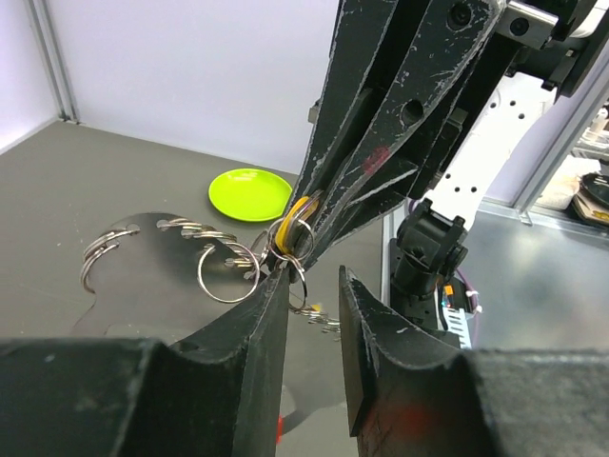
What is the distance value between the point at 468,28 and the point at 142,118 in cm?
83.8

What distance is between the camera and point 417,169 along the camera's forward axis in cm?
17.5

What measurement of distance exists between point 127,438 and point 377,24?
13.8 cm

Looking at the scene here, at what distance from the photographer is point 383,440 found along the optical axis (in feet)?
0.21

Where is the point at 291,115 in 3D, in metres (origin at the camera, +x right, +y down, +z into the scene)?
(-0.036, -0.229, 0.752)

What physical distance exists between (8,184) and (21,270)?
211mm

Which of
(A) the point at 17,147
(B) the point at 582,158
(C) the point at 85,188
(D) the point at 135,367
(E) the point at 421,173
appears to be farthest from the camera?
(B) the point at 582,158

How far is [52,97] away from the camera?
0.79 meters

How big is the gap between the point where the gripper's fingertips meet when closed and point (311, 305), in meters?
0.39

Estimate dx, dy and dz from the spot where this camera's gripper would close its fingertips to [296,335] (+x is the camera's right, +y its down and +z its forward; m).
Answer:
(-0.018, 0.120, 0.338)

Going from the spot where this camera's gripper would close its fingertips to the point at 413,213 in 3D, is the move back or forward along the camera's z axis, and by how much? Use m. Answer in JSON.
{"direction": "forward", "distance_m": 0.331}

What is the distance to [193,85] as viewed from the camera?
2.453 feet

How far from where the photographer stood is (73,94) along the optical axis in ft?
2.66

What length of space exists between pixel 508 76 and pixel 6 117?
0.85 meters

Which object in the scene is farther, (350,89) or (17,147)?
(17,147)

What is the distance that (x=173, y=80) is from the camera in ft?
2.46

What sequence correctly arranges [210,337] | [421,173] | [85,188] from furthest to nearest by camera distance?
[85,188]
[421,173]
[210,337]

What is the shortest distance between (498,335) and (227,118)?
2.096 ft

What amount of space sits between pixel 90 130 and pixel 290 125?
418 millimetres

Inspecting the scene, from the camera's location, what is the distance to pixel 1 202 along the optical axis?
22.82 inches

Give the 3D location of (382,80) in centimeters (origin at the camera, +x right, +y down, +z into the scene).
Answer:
(2.8, -5.7, 14.2)

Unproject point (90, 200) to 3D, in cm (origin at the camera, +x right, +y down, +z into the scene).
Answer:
(-36.4, -4.8, 61.4)

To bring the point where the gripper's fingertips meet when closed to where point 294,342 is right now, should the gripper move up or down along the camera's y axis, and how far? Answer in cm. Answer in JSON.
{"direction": "down", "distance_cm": 12.7}

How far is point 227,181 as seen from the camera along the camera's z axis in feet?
2.27

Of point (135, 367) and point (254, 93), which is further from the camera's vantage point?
point (254, 93)

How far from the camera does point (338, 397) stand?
1.427 ft

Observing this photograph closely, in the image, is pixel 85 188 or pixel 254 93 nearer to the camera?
pixel 85 188
